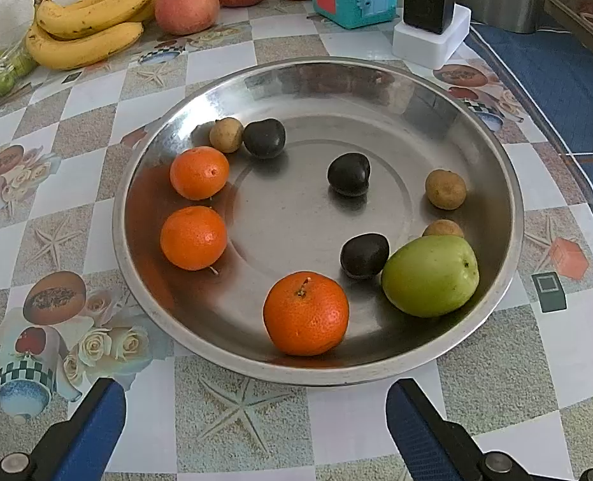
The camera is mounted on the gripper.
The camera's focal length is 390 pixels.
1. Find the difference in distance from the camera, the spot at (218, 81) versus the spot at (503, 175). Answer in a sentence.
The spot at (218, 81) is farther from the camera than the spot at (503, 175) by 65mm.
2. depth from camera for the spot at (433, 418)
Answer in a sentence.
The spot at (433, 418) appears at a camera distance of 87mm.
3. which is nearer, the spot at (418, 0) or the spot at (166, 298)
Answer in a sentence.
Looking at the spot at (418, 0) and the spot at (166, 298), the camera sits closer to the spot at (166, 298).
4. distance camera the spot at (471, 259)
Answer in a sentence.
Seen from the camera, the spot at (471, 259) lies at a depth of 163mm.
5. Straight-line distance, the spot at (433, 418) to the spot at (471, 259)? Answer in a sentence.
The 3D distance between the spot at (433, 418) and the spot at (471, 259) comes to 95mm.
